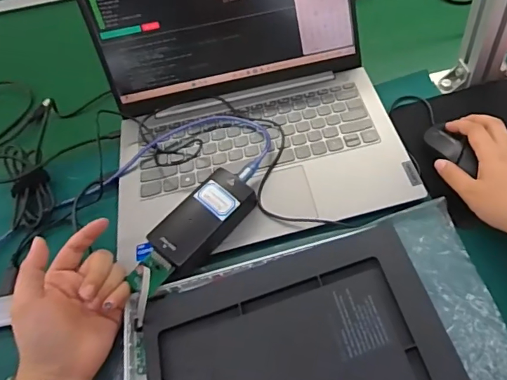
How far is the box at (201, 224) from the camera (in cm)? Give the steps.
Endpoints: (164, 260), (246, 183)
Real span ≈ 11.4 cm
Apparent span = √((246 − 164)² + (260 − 183)²) = 112 px
Focal length ≈ 440 px
Distance from the camera = focal length × real span / apparent span = 440 × 11.4 / 112 = 44.8 cm
